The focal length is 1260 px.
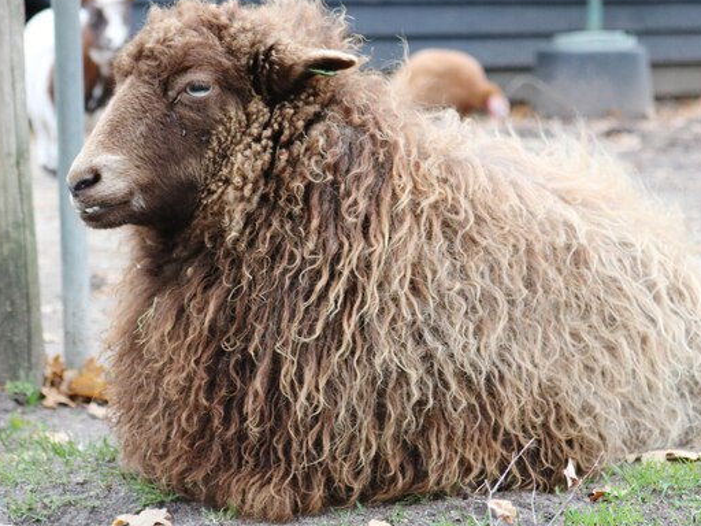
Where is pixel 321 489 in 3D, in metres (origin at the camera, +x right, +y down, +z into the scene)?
(-0.09, 0.67, 3.74)

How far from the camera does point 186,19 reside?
381 cm

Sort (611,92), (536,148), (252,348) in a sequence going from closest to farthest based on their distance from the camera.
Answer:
(252,348), (536,148), (611,92)

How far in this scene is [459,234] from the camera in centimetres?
388

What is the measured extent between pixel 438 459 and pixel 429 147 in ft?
3.23

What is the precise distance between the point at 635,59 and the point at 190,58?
11.3 m

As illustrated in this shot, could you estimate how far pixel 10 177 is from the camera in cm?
498

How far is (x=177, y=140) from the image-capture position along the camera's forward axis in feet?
12.3

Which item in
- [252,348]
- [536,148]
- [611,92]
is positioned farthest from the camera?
[611,92]

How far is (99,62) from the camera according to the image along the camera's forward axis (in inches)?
453

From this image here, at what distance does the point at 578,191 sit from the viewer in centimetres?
438

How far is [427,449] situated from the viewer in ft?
12.5

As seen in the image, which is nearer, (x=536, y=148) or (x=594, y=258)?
(x=594, y=258)

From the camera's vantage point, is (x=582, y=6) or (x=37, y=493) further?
(x=582, y=6)

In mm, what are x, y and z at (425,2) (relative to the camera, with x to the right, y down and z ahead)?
(871, -3046, 14693)

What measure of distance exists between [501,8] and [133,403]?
11.9 meters

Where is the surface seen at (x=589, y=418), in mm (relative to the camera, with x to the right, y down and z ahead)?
(756, 492, 3980)

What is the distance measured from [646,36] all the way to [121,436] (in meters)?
13.0

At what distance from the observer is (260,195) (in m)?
3.80

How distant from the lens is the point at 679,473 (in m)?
3.95

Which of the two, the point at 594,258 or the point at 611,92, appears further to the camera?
the point at 611,92

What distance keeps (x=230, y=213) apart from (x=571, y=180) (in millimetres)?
1334

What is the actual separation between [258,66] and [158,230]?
24.2 inches
